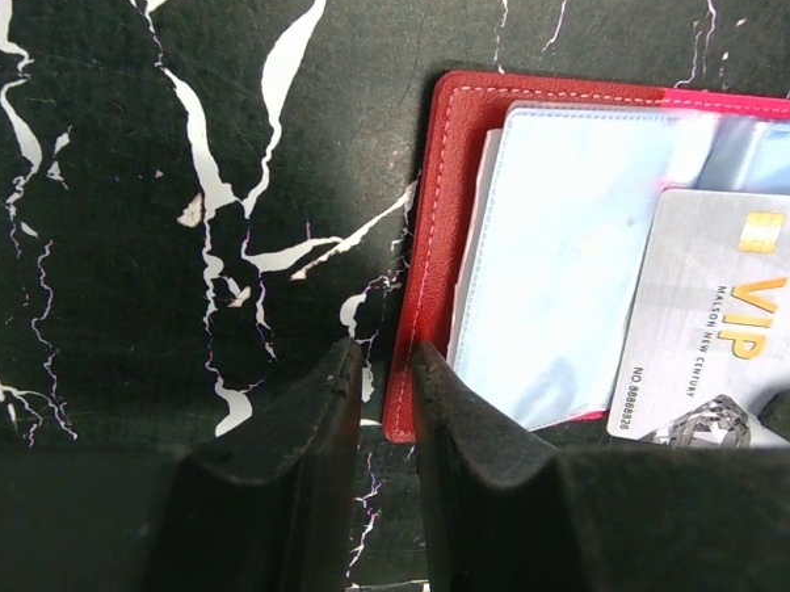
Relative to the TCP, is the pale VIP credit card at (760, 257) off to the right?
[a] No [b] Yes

[b] Yes

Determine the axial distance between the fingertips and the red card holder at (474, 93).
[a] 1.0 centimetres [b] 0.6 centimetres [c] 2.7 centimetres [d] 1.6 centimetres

[c] 2.7 centimetres

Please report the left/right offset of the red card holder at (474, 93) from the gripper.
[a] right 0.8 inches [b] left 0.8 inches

[a] right 0.8 inches

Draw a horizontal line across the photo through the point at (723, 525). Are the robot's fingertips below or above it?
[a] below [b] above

[b] above

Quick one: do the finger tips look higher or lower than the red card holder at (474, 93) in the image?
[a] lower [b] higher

[a] lower

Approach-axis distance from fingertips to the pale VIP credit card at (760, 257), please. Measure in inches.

0.8 inches

